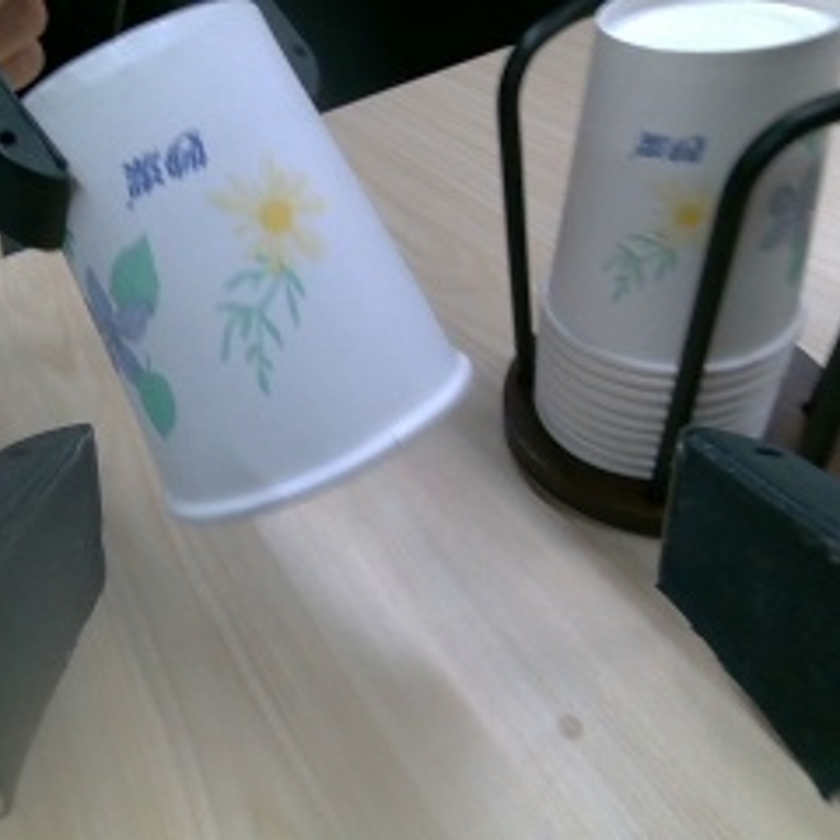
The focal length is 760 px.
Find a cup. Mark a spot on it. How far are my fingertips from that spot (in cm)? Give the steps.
Where the fingertips would meet: at (376, 463), depth: about 11.2 cm
Cup: at (260, 264), depth: about 13.2 cm
Forward = object depth - fingertip depth = 13.2 - 11.2 = 2.0 cm
Right of the fingertips: about -1.9 cm
Down from the fingertips: about -3.3 cm
Total distance = sqrt(forward^2 + right^2 + down^2) = sqrt(2.0^2 + (-1.9)^2 + (-3.3)^2) = 4.3 cm
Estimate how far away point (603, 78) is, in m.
0.179
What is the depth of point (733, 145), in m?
0.166
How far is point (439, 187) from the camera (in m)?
0.408
